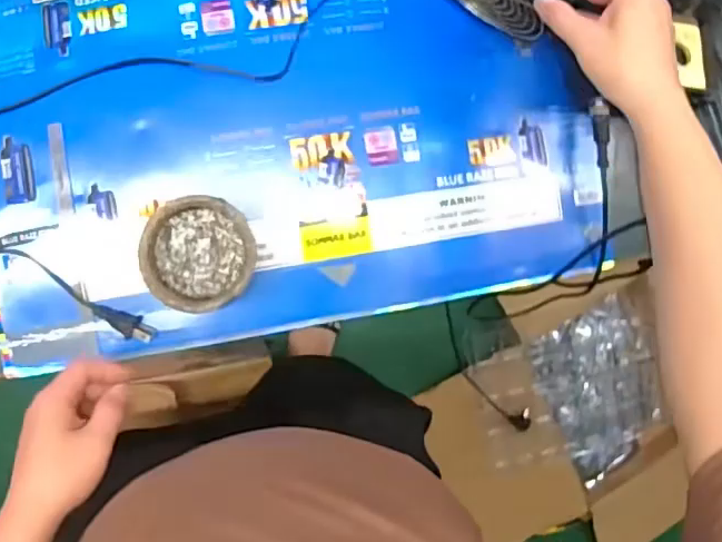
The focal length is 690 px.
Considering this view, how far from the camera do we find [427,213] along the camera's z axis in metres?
0.59

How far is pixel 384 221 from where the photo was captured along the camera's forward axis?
58.0cm

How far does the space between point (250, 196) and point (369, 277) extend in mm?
122

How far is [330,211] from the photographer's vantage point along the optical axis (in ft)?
1.88

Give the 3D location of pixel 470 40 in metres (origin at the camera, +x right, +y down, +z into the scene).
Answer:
(0.098, -0.206, 0.585)

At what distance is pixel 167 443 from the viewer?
1.500ft

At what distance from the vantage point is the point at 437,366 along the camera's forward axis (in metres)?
1.25

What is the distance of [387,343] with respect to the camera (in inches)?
48.51

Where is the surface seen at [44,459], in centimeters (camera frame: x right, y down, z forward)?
(-20.3, 12.0, 39.7)

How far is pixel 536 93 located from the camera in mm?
605

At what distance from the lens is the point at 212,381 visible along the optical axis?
1.05 meters

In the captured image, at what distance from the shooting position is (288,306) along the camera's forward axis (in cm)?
56.8

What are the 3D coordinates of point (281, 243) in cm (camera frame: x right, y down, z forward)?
(-6.6, -2.3, 56.8)
